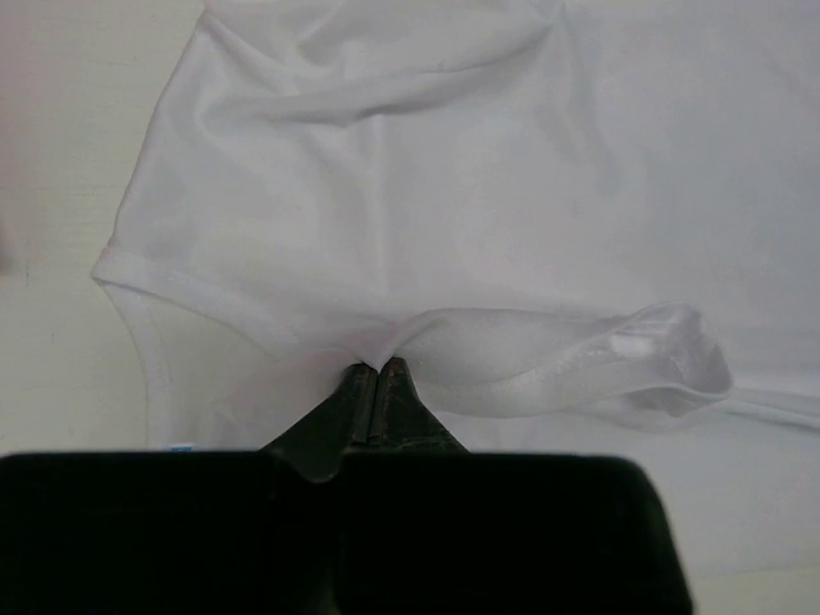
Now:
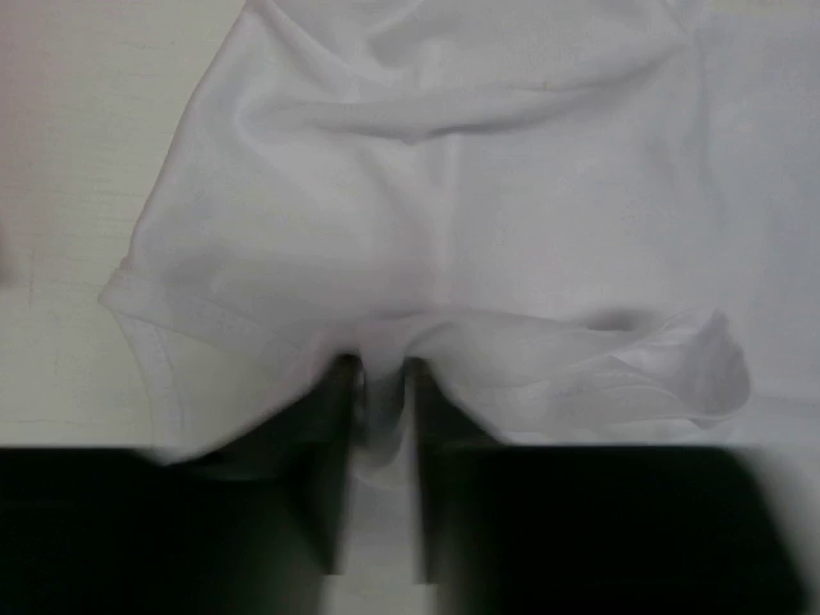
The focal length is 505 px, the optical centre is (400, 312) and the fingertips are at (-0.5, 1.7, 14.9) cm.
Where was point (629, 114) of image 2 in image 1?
[519, 90]
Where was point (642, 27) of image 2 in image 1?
[511, 15]
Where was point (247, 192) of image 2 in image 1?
[208, 175]
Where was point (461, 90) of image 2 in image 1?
[376, 79]
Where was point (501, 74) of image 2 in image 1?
[407, 64]
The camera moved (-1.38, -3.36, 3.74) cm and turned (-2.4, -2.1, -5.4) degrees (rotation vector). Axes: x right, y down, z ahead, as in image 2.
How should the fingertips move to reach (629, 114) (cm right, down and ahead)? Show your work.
In image 1: (519, 90)
Lens distortion: small
Without the rotation = (519, 90) rotated by (2.4, 2.1, 5.4) degrees = (563, 75)
Parallax in x = 563 - 629 = -66 px
Pixels from centre = 563 - 400 = 163 px
Depth = (focal length × move right - pixels from centre × move ahead) / parallax = (505 × (-1.38) - 163 × 3.74) / (-66) = (-696.9 - 609.62) / (-66) = -1306.52 / (-66) = 19.8 cm
Right of the camera = (x - centre x) × depth / focal length = (629 - 400) × 19.8 / 505 = 9.0 cm
Down from the camera = (y - centre y) × depth / focal length = (114 - 312) × 19.8 / 505 = -7.8 cm
From the fingertips = (right, down, depth) - fingertips = (9.0, -7.8, 19.8) - (-0.5, 1.7, 14.9) = (9.5, -9.5, 4.9) cm
Would the fingertips close on that exact spot? no
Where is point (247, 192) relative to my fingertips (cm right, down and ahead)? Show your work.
In image 1: (208, 175)
Lens distortion: small
Without the rotation = (208, 175) rotated by (2.4, 2.1, 5.4) degrees = (241, 137)
Parallax in y = 137 - 192 = -55 px
Pixels from centre = 137 - 312 = -175 px
Depth = (focal length × move down - pixels from centre × move ahead) / parallax = (505 × (-3.36) - (-175) × 3.74) / (-55) = (-1696.8 - (-654.5)) / (-55) = -1042.3 / (-55) = 19.0 cm
Right of the camera = (x - centre x) × depth / focal length = (247 - 400) × 19.0 / 505 = -5.8 cm
Down from the camera = (y - centre y) × depth / focal length = (192 - 312) × 19.0 / 505 = -4.5 cm
From the fingertips = (right, down, depth) - fingertips = (-5.8, -4.5, 19.0) - (-0.5, 1.7, 14.9) = (-5.3, -6.2, 4.1) cm
Would the fingertips close on that exact spot? no
